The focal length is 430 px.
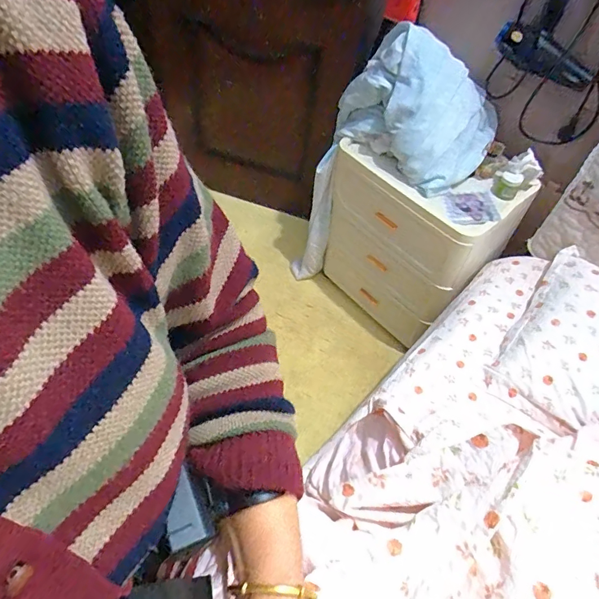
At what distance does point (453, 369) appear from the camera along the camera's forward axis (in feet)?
3.192

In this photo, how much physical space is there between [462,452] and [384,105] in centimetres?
90.5

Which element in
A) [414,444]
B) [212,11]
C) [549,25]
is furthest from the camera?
[212,11]

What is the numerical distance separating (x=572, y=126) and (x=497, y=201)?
264mm

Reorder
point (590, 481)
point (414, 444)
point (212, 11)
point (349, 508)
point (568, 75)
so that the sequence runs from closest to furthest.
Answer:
point (349, 508) → point (414, 444) → point (590, 481) → point (568, 75) → point (212, 11)

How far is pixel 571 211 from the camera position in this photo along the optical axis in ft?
3.524

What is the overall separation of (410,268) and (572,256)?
1.329 ft

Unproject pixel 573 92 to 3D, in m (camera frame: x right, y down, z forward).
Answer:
(0.661, -0.498, 1.041)

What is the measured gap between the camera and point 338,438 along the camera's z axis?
0.837 m

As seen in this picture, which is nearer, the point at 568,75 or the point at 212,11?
the point at 568,75

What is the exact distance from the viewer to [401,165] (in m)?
1.170

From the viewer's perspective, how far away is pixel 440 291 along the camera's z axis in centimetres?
124.4

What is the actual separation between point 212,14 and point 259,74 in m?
0.235

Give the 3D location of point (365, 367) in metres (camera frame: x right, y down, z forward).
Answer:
(0.223, 0.230, 1.464)

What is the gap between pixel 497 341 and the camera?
3.281ft

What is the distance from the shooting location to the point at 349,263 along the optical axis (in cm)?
148.5

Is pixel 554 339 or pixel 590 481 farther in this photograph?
pixel 554 339

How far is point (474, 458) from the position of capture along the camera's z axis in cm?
55.8

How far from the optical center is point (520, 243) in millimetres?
1229

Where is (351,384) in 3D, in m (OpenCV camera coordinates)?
(0.172, 0.281, 1.423)

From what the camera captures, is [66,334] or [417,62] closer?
[66,334]

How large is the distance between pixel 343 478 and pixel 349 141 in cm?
93.9

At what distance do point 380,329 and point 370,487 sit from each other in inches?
37.65
